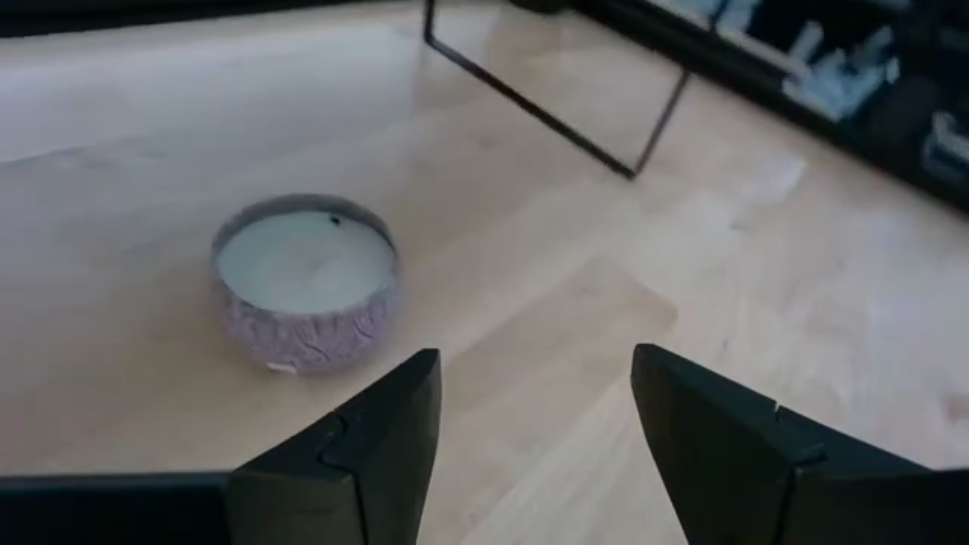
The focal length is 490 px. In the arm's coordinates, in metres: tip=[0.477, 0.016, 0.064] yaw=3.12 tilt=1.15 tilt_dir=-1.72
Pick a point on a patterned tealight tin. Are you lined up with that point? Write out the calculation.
Patterned tealight tin: at (305, 283)
Where the gripper would land if lowered vertically: (465, 479)
Offset right in the image ≈ -0.061 m
Offset up in the image ≈ 0.043 m
Image right, in the arm's axes = (cos(yaw), sin(yaw)) = (cos(3.12), sin(3.12)) = (-1.000, 0.022)
Image up, in the arm's axes = (-sin(yaw), cos(yaw)) = (-0.022, -1.000)
Move = offset right × image right + offset up × image up = -0.061 × (-1.000, 0.022) + 0.043 × (-0.022, -1.000) = (0.060, -0.044) m
New position = tip + move = (0.477, 0.016) + (0.060, -0.044) = (0.537, -0.028) m
Distance to move = √(0.060² + (-0.044)²) = 0.074 m
Lined up (within 0.02 m)? 0.074 ≥ 0.02, so no
